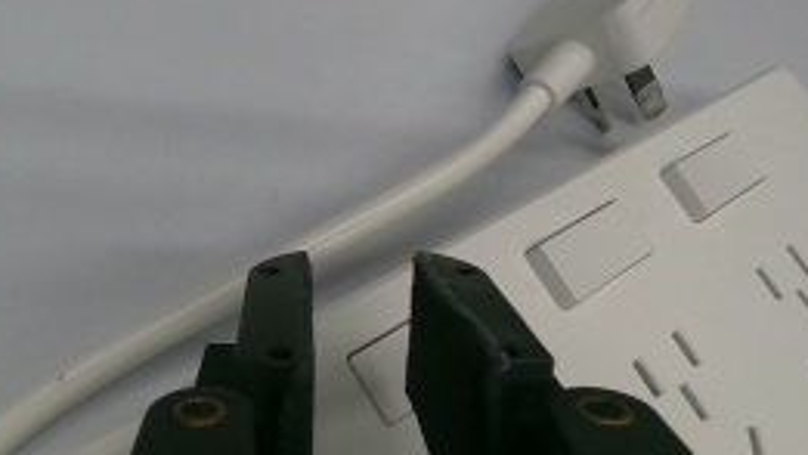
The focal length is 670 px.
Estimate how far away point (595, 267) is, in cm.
13.3
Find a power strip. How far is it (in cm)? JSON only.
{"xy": [725, 320], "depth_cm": 13.9}
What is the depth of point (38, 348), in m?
0.126
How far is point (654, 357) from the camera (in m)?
0.132
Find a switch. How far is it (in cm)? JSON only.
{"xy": [586, 249], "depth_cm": 13.4}
